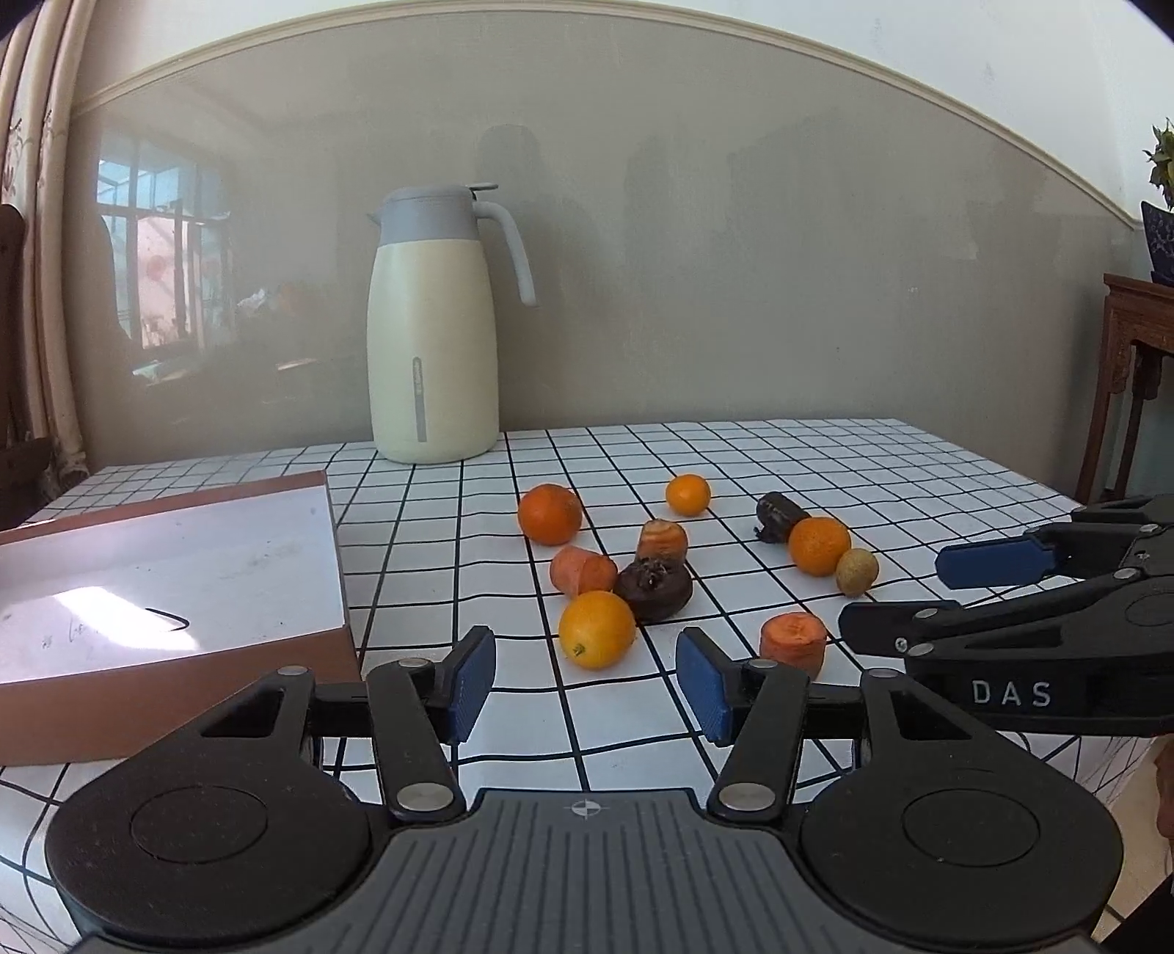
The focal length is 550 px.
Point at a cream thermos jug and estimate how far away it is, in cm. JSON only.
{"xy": [430, 306], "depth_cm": 45.6}
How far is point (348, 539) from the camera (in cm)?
36.1
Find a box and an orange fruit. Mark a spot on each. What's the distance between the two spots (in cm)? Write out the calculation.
Box: pixel (136, 614), depth ≈ 24.4 cm
Orange fruit: pixel (596, 627), depth ≈ 23.0 cm
Offset in the image plane ≈ 27.6 cm
Depth offset = 24.4 - 23.0 = 1.4 cm
Distance = √(offset in the image plane² + depth offset²) = √(27.6² + 1.4²) = 27.6 cm
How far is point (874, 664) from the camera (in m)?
0.233
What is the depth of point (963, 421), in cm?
76.6
